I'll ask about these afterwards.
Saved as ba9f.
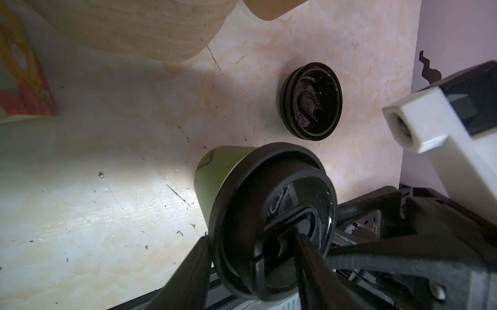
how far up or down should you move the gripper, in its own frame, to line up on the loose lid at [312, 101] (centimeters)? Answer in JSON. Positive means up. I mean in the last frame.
{"up_cm": 3.5}
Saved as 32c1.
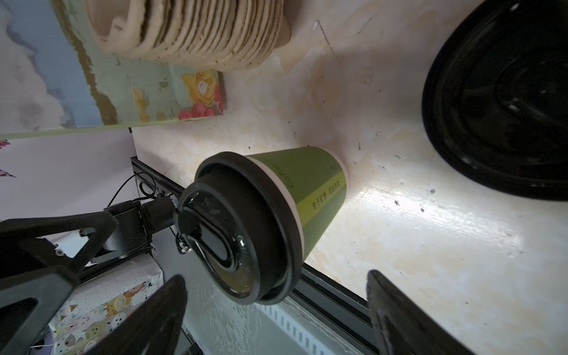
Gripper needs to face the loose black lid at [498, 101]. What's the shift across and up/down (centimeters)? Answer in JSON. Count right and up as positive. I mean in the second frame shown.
{"right_cm": 11.5, "up_cm": 7.2}
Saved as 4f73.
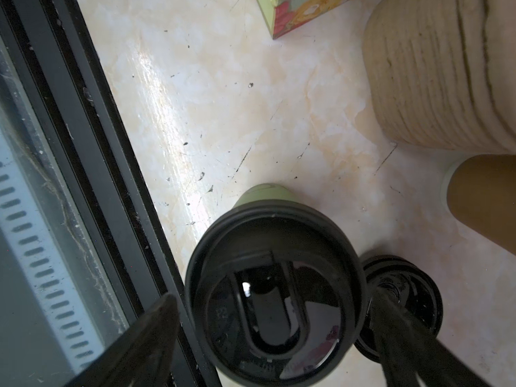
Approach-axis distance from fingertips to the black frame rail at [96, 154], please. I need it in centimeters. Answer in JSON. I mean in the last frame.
{"answer_cm": 12.9}
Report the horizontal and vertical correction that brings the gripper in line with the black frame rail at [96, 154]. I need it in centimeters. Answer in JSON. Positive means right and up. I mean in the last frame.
{"right_cm": -16.2, "up_cm": 1.0}
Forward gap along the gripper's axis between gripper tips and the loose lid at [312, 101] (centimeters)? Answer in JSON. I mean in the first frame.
{"answer_cm": 17.8}
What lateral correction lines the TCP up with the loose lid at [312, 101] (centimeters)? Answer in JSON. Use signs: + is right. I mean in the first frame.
{"right_cm": 8.5}
